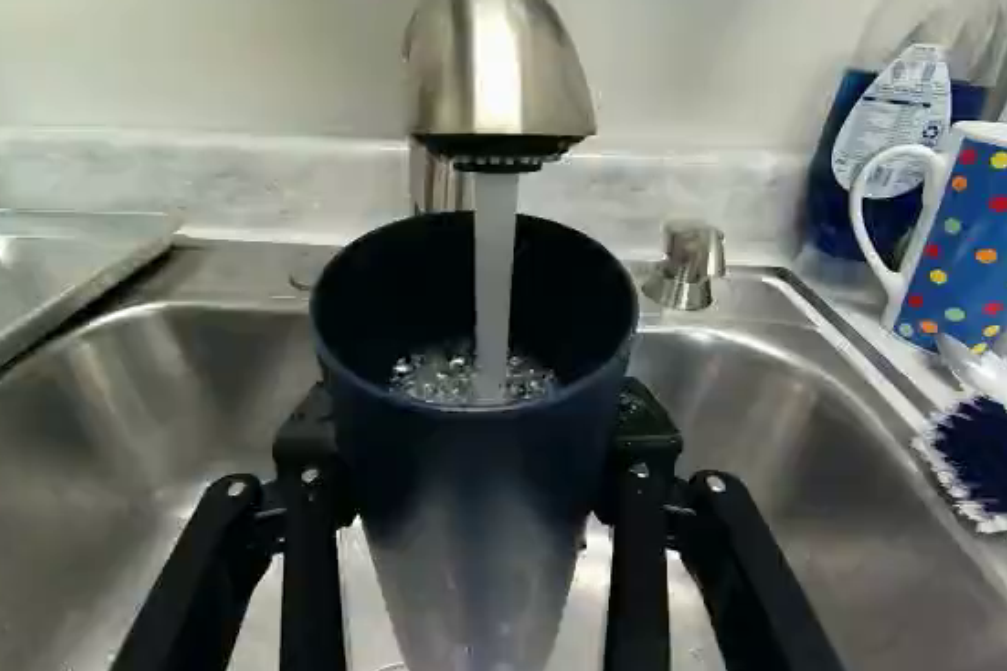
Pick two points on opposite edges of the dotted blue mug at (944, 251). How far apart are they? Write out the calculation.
Physical size: about 12.6 cm
Edges: (944, 138), (944, 331)
Apparent size = 331 - 138 = 193 px
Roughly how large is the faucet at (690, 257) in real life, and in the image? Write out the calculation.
Physical size: about 6.7 cm
Edges: (673, 307), (703, 223)
Apparent size = sqrt((703 - 673)^2 + (307 - 223)^2) = 89 px
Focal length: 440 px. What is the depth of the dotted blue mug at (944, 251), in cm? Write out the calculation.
Depth = focal length * physical size / apparent size = 440 * 12.6 / 193 = 28.7 cm
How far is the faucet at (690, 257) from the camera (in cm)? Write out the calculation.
Depth = focal length * physical size / apparent size = 440 * 6.7 / 89 = 33.1 cm
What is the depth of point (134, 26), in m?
0.384
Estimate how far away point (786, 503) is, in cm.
29.9
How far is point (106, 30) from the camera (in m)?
0.387
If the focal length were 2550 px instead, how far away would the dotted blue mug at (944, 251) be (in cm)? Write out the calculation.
Depth = focal length * physical size / apparent size = 2550 * 12.6 / 193 = 166.5 cm
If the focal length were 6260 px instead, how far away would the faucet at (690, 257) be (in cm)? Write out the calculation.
Depth = focal length * physical size / apparent size = 6260 * 6.7 / 89 = 471.3 cm
